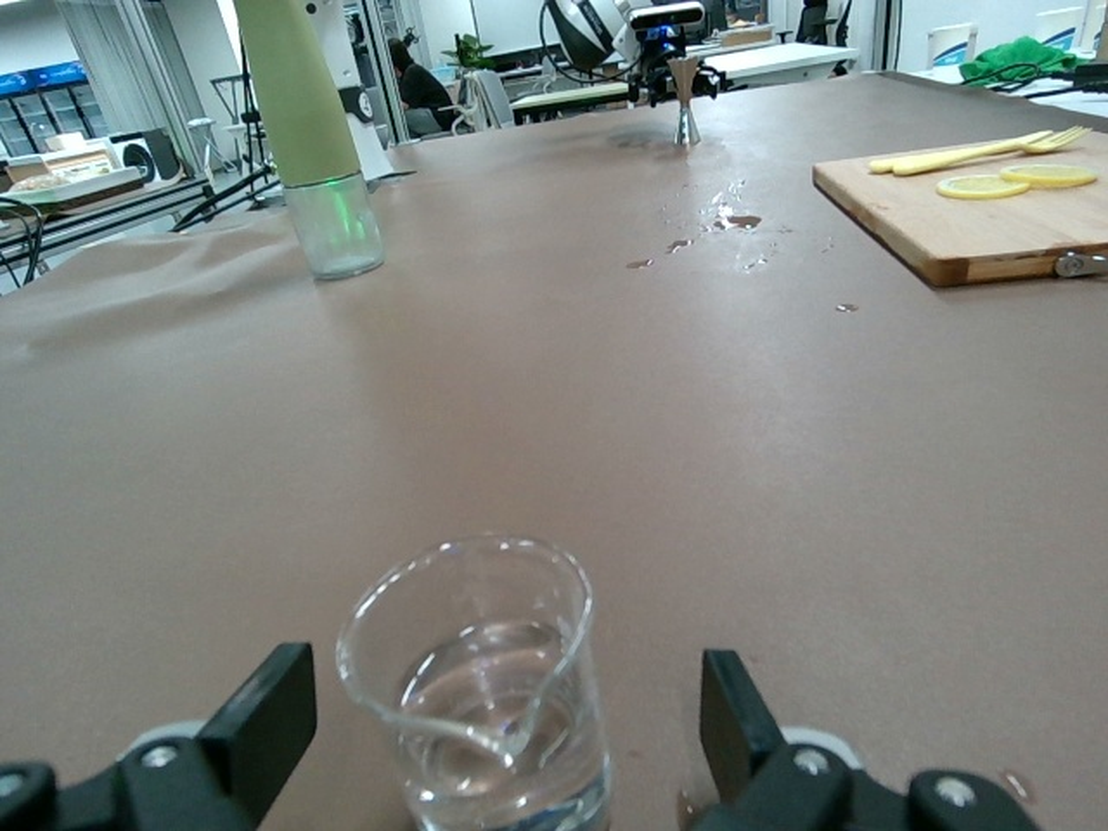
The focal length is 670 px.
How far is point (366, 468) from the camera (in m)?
0.298
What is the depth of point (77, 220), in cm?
152.2
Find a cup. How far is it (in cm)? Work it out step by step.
Location: (463, 650)
Endpoints: (357, 702), (594, 677)
Span in the image = sqrt((594 - 357)^2 + (702 - 677)^2) = 238 px
Real span ≈ 6.3 cm
Depth = focal length * real span / span in the image = 670 * 6.3 / 238 = 17.7 cm
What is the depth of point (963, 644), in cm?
17.1
